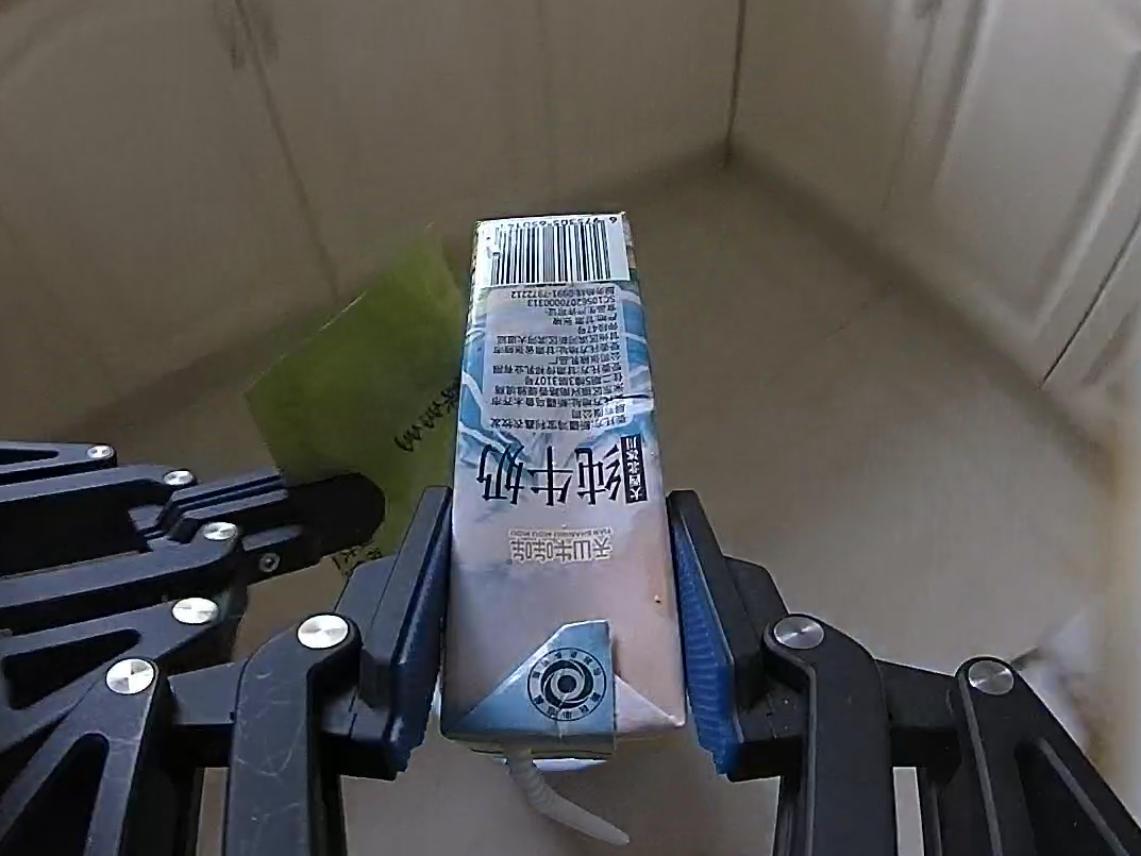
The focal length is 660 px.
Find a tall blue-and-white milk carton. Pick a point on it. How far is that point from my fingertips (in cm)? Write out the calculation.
Where the fingertips would meet: at (558, 527), depth ≈ 12.9 cm
Tall blue-and-white milk carton: at (557, 468), depth ≈ 11.3 cm
Ahead = object depth − fingertip depth = 11.3 − 12.9 = -1.6 cm
Right of the fingertips ≈ 0.0 cm
Down from the fingertips ≈ -1.5 cm
Distance = √(ahead² + right² + down²) = √((-1.6)² + 0.0² + (-1.5)²) = 2.2 cm
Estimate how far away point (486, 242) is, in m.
0.148
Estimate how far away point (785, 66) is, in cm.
107.2
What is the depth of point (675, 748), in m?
0.603
